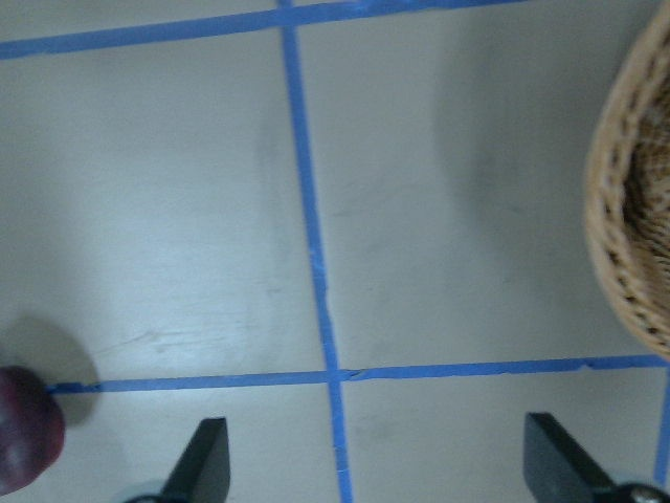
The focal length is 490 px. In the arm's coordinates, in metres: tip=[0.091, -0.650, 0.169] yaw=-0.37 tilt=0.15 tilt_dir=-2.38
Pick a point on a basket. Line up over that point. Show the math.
Basket: at (618, 152)
Spot straight below the gripper: (371, 275)
Error right in the picture: about 0.114 m
Error up in the picture: about 0.083 m
Picture right, in the arm's axes = (cos(yaw), sin(yaw)) = (cos(-0.37), sin(-0.37)) = (0.932, -0.362)
Picture up, in the arm's axes = (-sin(yaw), cos(yaw)) = (0.362, 0.932)
Move = error right * picture right + error up * picture up = 0.114 * (0.932, -0.362) + 0.083 * (0.362, 0.932) = (0.136, 0.036) m
Goal = tip + move = (0.091, -0.650) + (0.136, 0.036) = (0.227, -0.614) m
Length of the move = sqrt(0.136^2 + 0.036^2) = 0.141 m
Lined up to begin with (within 0.02 m)? 0.141 >= 0.02, so no
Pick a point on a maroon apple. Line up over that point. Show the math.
Maroon apple: at (31, 416)
Spot straight below the gripper: (371, 275)
Error right in the picture: about -0.234 m
Error up in the picture: about -0.091 m
Picture right, in the arm's axes = (cos(yaw), sin(yaw)) = (cos(-0.37), sin(-0.37)) = (0.932, -0.362)
Picture up, in the arm's axes = (-sin(yaw), cos(yaw)) = (0.362, 0.932)
Move = error right * picture right + error up * picture up = -0.234 * (0.932, -0.362) + (-0.091) * (0.362, 0.932) = (-0.251, 0.000) m
Goal = tip + move = (0.091, -0.650) + (-0.251, 0.000) = (-0.160, -0.650) m
Length of the move = sqrt((-0.251)^2 + 0.000^2) = 0.251 m
Lined up to begin with (within 0.02 m)? 0.251 >= 0.02, so no
